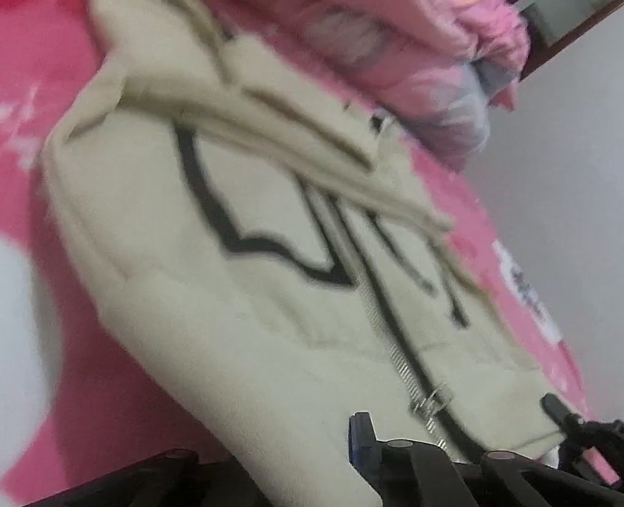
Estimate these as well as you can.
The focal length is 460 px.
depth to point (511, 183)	1.84 m
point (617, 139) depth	1.52 m
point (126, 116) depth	0.25 m
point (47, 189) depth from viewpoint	0.16 m
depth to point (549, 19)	2.51 m
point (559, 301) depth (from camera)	1.50 m
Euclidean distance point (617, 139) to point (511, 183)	0.51 m
